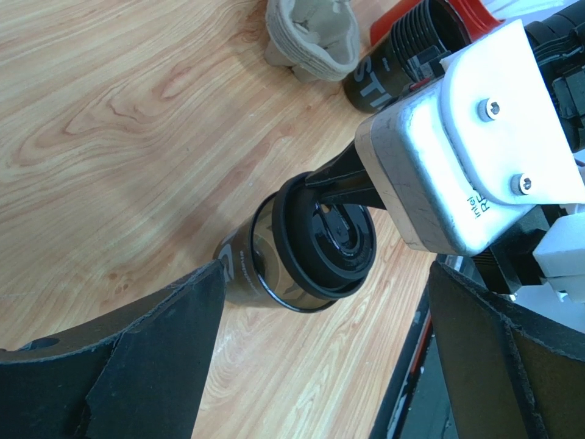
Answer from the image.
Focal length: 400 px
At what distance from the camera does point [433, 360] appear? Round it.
It's about 18 inches away.
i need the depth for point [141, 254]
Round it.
Looks like 12 inches.
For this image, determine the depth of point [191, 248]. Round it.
It's roughly 13 inches from the lens.
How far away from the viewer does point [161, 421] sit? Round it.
About 4 inches.
